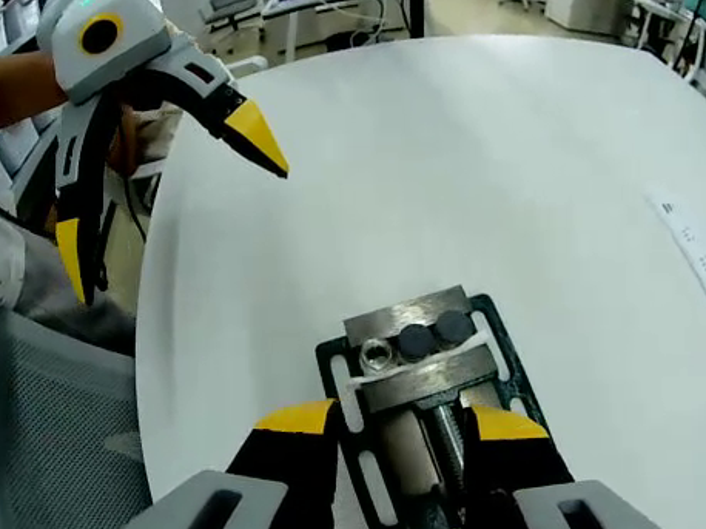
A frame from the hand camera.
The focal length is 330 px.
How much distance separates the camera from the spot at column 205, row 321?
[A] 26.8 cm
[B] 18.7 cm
A
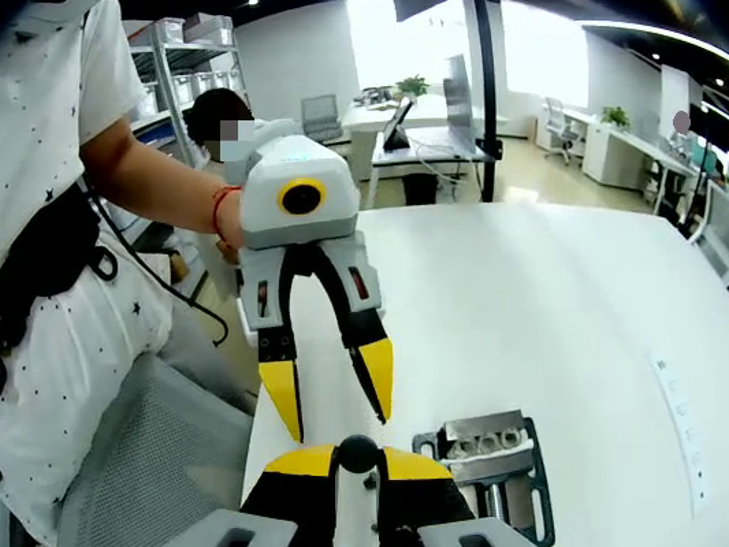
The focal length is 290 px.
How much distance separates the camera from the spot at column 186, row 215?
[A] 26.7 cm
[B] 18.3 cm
A
